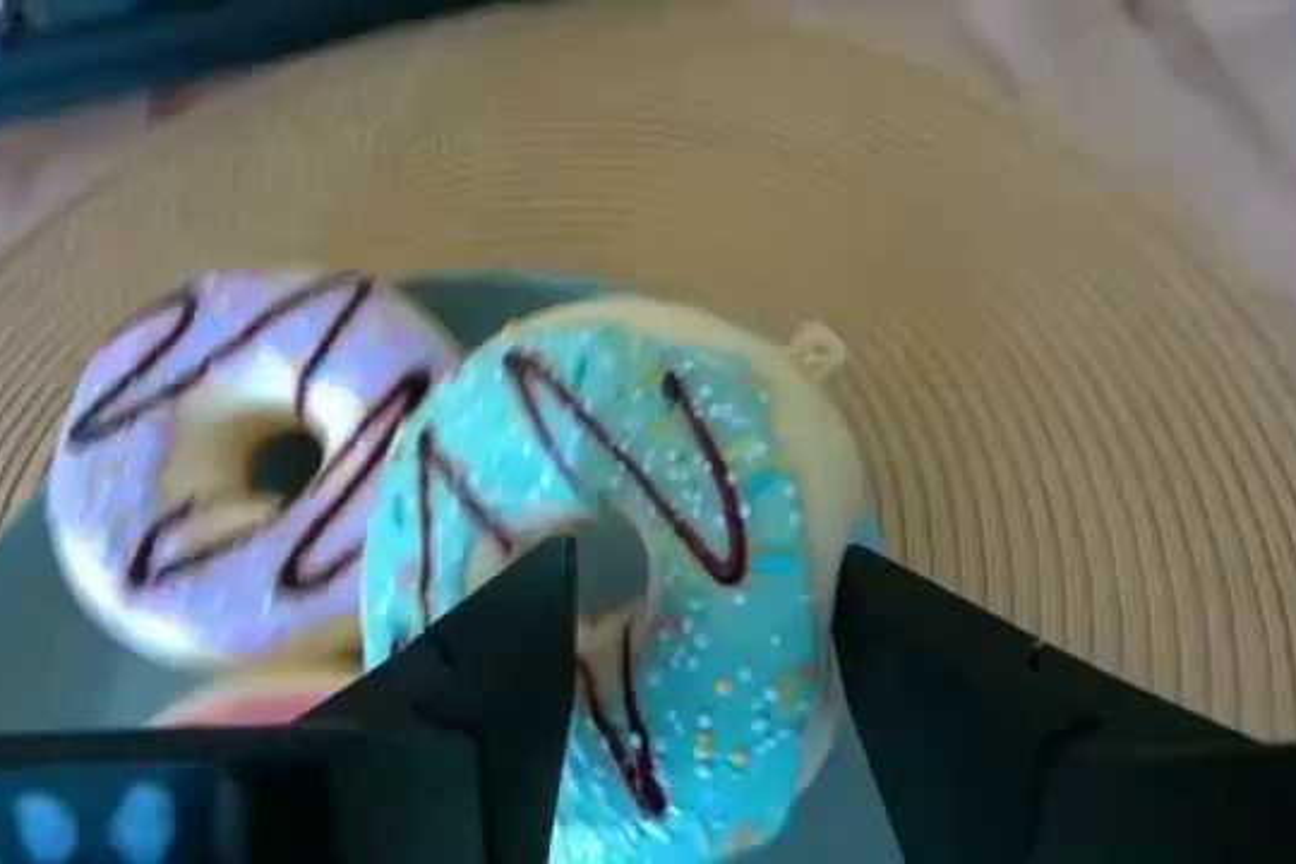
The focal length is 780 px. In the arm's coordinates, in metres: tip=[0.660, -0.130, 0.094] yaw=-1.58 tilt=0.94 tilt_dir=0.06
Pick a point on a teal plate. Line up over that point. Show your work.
Teal plate: pixel (25, 670)
Where the gripper would land: (714, 574)
Error right in the image ≈ -0.162 m
Error up in the image ≈ 0.010 m, ignoring height (the point only appears below the landing spot because of the viewpoint)
Image right, in the arm's axes = (cos(yaw), sin(yaw)) = (cos(-1.58), sin(-1.58)) = (-0.009, -1.000)
Image up, in the arm's axes = (-sin(yaw), cos(yaw)) = (1.000, -0.009)
Move = error right * image right + error up * image up = -0.162 * (-0.009, -1.000) + 0.010 * (1.000, -0.009) = (0.011, 0.162) m
Goal = tip + move = (0.660, -0.130) + (0.011, 0.162) = (0.671, 0.032) m
Length of the move = sqrt(0.011^2 + 0.162^2) = 0.162 m
Lined up before the move (within 0.02 m)? 0.162 >= 0.02, so no
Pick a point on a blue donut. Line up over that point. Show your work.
Blue donut: pixel (596, 411)
Where the gripper would land: (714, 574)
Error right in the image ≈ -0.015 m
Error up in the image ≈ 0.018 m
Image right, in the arm's axes = (cos(yaw), sin(yaw)) = (cos(-1.58), sin(-1.58)) = (-0.009, -1.000)
Image up, in the arm's axes = (-sin(yaw), cos(yaw)) = (1.000, -0.009)
Move = error right * image right + error up * image up = -0.015 * (-0.009, -1.000) + 0.018 * (1.000, -0.009) = (0.018, 0.015) m
Goal = tip + move = (0.660, -0.130) + (0.018, 0.015) = (0.678, -0.115) m
Length of the move = sqrt(0.018^2 + 0.015^2) = 0.023 m
Lined up before the move (within 0.02 m)? 0.023 >= 0.02, so no
